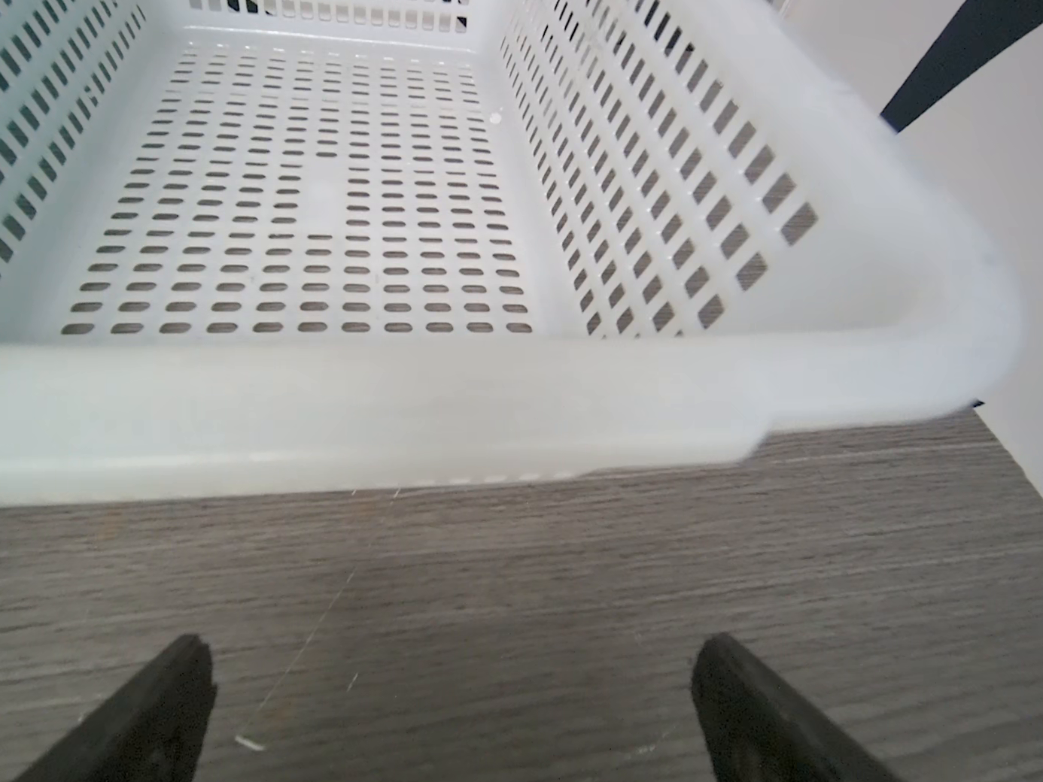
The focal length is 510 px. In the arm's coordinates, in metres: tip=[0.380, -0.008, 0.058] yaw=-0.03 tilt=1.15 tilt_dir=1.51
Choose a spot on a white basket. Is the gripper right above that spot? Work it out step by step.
White basket: at (357, 201)
Where the gripper would land: (451, 699)
Gap right in the picture ≈ -0.048 m
Gap up in the picture ≈ 0.177 m
Picture right, in the arm's axes = (cos(yaw), sin(yaw)) = (cos(-0.03), sin(-0.03)) = (1.000, -0.030)
Picture up, in the arm's axes = (-sin(yaw), cos(yaw)) = (0.030, 1.000)
Move = gap right * picture right + gap up * picture up = -0.048 * (1.000, -0.030) + 0.177 * (0.030, 1.000) = (-0.043, 0.178) m
Goal = tip + move = (0.380, -0.008) + (-0.043, 0.178) = (0.337, 0.170) m
Length of the move = sqrt((-0.043)^2 + 0.178^2) = 0.183 m
Lined up (within 0.02 m)? 0.183 >= 0.02, so no
